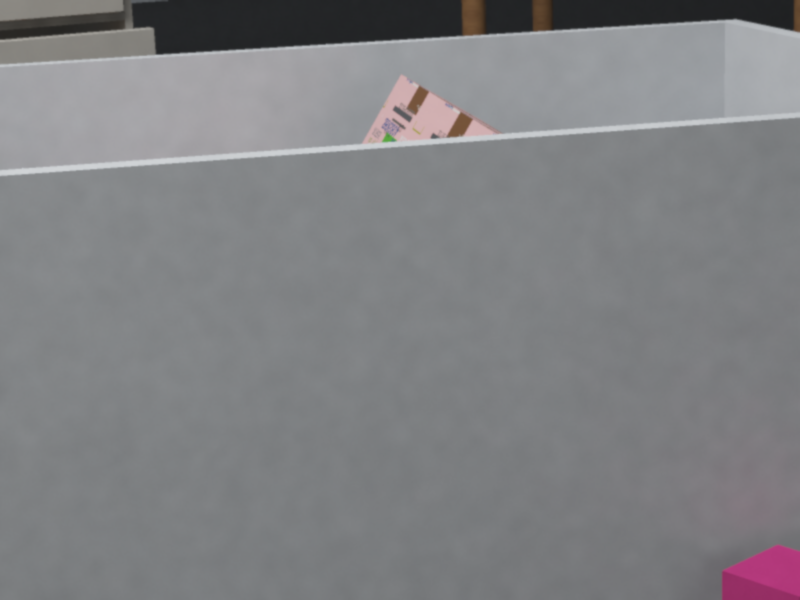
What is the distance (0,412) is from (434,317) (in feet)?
0.570

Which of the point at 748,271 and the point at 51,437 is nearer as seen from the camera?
the point at 51,437

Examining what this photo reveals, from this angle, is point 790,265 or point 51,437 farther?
point 790,265

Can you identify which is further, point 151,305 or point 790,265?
point 790,265

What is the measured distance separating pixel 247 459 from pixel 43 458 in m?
0.080

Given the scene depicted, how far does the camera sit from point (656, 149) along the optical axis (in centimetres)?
70.1

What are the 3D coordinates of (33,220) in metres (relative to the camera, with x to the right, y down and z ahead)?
(-0.138, -0.030, 0.657)

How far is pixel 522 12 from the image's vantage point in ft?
12.148

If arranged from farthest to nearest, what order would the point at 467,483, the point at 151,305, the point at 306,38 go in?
1. the point at 306,38
2. the point at 467,483
3. the point at 151,305

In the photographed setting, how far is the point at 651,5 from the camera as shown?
12.275ft

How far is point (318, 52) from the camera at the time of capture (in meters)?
1.054

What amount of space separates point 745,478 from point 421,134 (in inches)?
10.71

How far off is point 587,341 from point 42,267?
221 mm

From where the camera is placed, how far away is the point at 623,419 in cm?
72.6

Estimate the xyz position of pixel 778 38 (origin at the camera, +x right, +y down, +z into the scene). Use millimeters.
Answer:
(222, -154, 1023)

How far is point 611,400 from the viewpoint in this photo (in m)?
0.722

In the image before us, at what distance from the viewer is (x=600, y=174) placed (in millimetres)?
698

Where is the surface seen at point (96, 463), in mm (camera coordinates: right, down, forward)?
(-119, 64, 684)

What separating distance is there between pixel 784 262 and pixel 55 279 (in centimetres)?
29.7

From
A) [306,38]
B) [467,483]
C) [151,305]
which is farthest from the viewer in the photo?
[306,38]

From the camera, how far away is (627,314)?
71.5cm

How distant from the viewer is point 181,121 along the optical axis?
1.047 metres

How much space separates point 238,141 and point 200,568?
0.409 m
